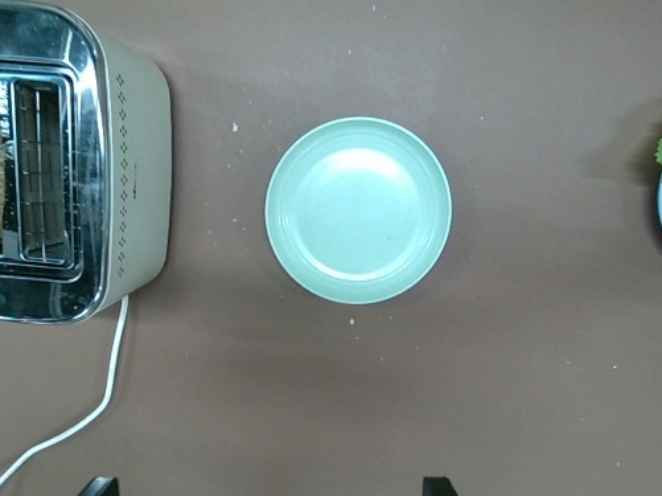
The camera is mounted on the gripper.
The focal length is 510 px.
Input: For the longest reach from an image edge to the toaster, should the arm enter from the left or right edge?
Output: right
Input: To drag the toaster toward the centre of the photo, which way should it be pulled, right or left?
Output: right
